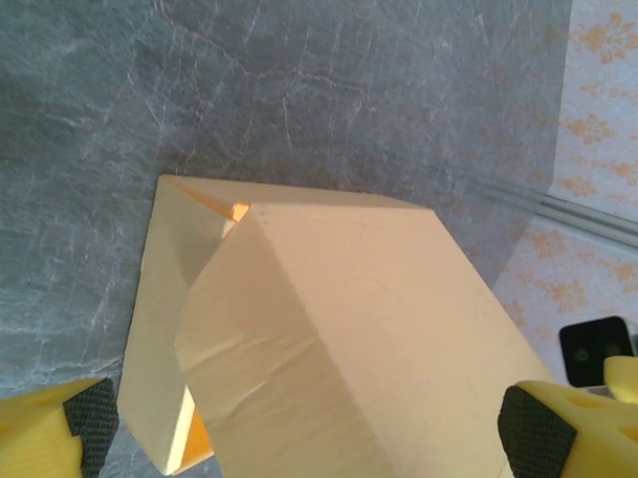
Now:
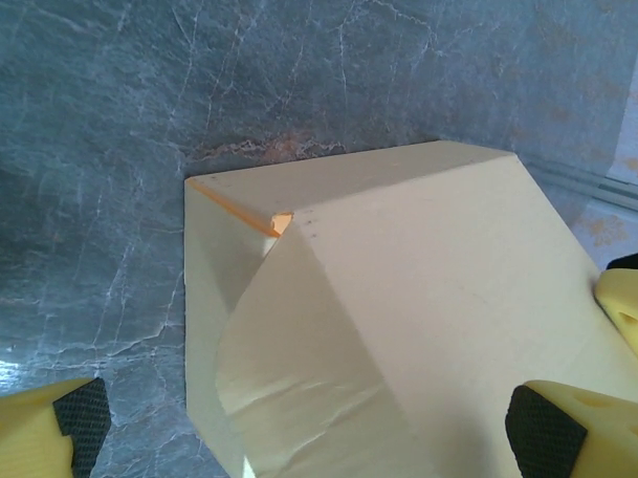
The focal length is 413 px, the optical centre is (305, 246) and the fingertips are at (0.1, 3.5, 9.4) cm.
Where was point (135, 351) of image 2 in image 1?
[114, 368]
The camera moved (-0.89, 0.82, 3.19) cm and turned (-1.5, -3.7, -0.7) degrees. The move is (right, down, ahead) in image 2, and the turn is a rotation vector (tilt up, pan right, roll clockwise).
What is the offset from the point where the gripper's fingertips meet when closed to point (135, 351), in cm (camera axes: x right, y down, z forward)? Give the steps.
Same point in image 1: (114, 368)
Lens distortion: small
Without the rotation = (114, 368) rotated by (1.5, 3.7, 0.7) degrees = (145, 351)
Parallax in x = 145 - 135 = 10 px
Pixels from centre = 145 - 305 = -160 px
Depth = (focal length * move right - pixels from centre * move ahead) / parallax = (413 * (-0.89) - (-160) * 3.19) / 10 = (-367.57 - (-510.4)) / 10 = 142.83 / 10 = 14.3 cm
Right of the camera = (x - centre x) * depth / focal length = (135 - 305) * 14.3 / 413 = -5.9 cm
Down from the camera = (y - centre y) * depth / focal length = (351 - 246) * 14.3 / 413 = 3.6 cm
Offset = (right, down, depth) - fingertips = (-5.9, 3.6, 14.3) - (0.1, 3.5, 9.4) = (-6.0, 0.1, 4.9) cm
Between the fingers? no
